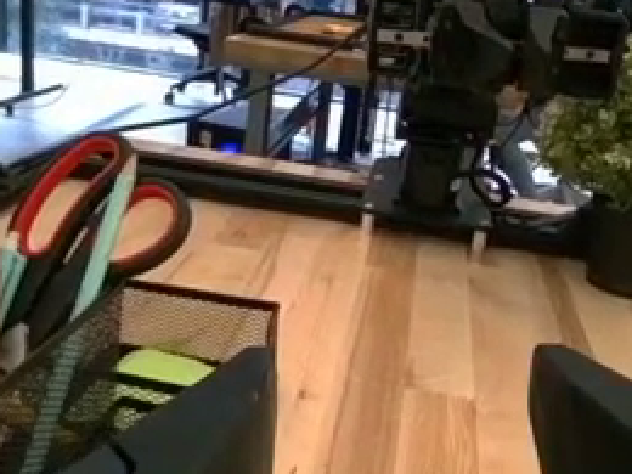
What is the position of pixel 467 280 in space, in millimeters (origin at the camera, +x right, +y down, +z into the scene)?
(128, 37, 659)

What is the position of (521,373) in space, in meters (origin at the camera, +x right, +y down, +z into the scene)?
(0.137, 0.091, 0.518)

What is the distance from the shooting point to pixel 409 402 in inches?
18.34

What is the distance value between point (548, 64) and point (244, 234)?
0.988 feet

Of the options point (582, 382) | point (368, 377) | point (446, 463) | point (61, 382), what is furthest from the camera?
point (368, 377)

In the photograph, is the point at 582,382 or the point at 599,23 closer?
the point at 582,382

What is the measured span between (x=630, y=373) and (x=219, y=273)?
0.310m

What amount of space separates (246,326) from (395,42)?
0.781ft

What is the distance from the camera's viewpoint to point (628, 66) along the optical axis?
1.961 feet

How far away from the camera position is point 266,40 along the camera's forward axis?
2013 millimetres

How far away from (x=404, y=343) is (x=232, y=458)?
467 millimetres

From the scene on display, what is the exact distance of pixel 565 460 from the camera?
92mm

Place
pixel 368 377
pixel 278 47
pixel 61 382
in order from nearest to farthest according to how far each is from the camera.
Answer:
pixel 61 382 → pixel 368 377 → pixel 278 47

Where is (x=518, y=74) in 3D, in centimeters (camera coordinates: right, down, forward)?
(14.4, -11.5, 55.4)

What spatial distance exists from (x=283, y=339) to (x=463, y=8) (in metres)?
0.261

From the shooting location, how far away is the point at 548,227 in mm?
745

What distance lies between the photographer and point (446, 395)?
18.89 inches

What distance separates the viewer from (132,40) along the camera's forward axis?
4.182 metres

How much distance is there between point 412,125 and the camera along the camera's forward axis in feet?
2.417

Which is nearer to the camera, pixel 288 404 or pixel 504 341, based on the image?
pixel 288 404

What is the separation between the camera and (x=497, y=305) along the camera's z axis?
0.620 m

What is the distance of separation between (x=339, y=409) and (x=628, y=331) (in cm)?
27.2

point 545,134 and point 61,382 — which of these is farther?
point 545,134
